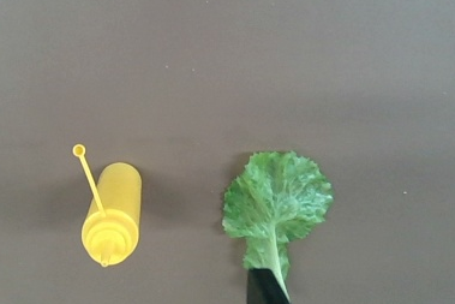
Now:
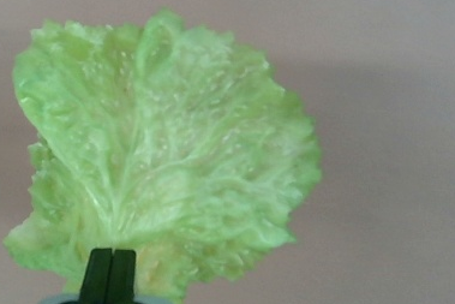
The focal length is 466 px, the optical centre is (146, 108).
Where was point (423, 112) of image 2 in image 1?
[337, 80]
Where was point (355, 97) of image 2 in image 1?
[278, 76]
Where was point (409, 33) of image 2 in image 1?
[311, 16]
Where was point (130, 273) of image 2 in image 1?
on the gripper
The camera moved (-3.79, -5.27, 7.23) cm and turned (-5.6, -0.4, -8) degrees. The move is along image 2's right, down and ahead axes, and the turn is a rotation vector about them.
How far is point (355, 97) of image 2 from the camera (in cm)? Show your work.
Match in image 1: (278, 76)
Lens distortion: small
Without the rotation = (278, 76) rotated by (5.6, 0.4, 8) degrees = (289, 49)
Disparity in x = 289 - 355 = -66 px
Pixels from centre = 289 - 146 = 143 px
Depth = (focal length * move right - pixels from centre * move ahead) / disparity = (466 * (-3.79) - 143 * 7.23) / (-66) = (-1766.14 - 1033.89) / (-66) = -2800.03 / (-66) = 42.4 cm
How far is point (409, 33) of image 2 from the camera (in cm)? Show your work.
Match in image 1: (311, 16)
Lens distortion: small
Without the rotation = (311, 16) rotated by (5.6, 0.4, 8) degrees = (333, -8)
Disparity in x = 333 - 409 = -76 px
Pixels from centre = 333 - 146 = 187 px
Depth = (focal length * move right - pixels from centre * move ahead) / disparity = (466 * (-3.79) - 187 * 7.23) / (-76) = (-1766.14 - 1352.01) / (-76) = -3118.15 / (-76) = 41.0 cm
